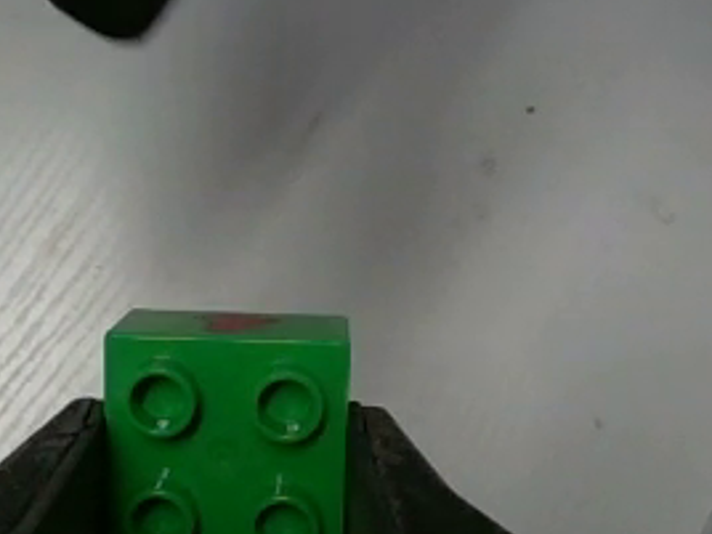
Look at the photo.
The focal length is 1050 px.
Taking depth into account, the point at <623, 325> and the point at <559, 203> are 40 mm apart.
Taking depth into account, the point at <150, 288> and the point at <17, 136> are 58 mm apart.
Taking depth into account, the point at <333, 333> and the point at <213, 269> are 161 mm apart.
